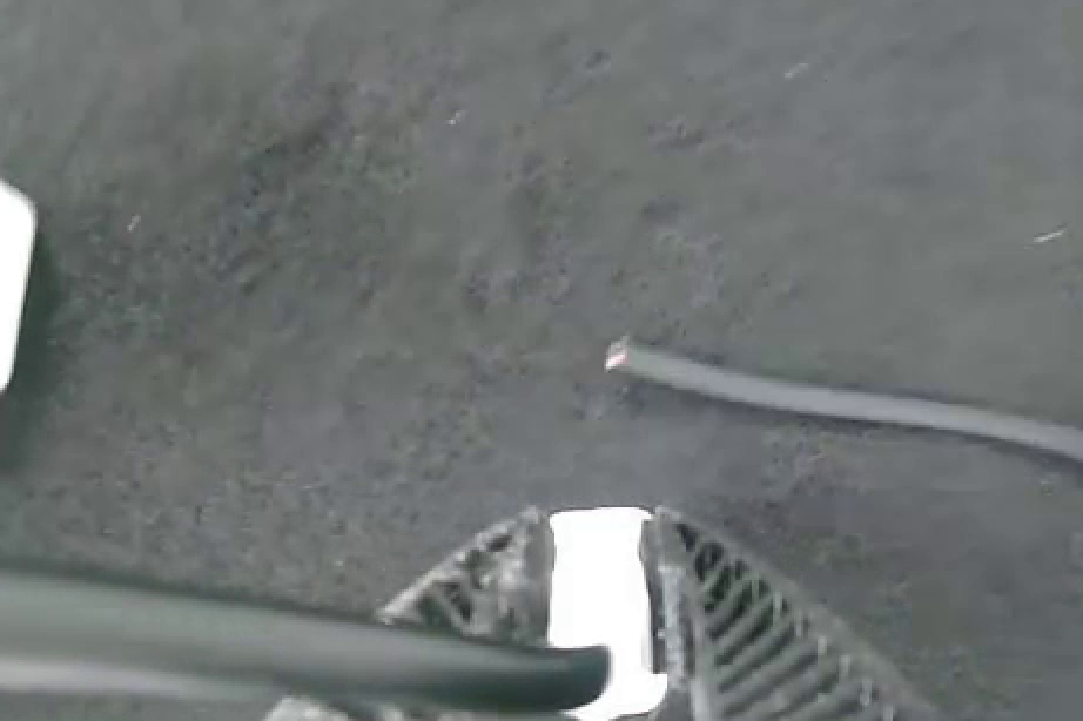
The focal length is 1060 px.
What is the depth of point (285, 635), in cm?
7.2
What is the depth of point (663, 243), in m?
0.170
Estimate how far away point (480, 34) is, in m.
0.167
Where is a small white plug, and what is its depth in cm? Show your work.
Position in the image: (604, 590)
Endpoints: (548, 620), (651, 609)
Span in pixels = √((651 - 548)² + (620 - 609)²) = 104 px
Real span ≈ 1.1 cm
Distance = focal length · real span / span in pixels = 1060 · 1.1 / 104 = 11.2 cm
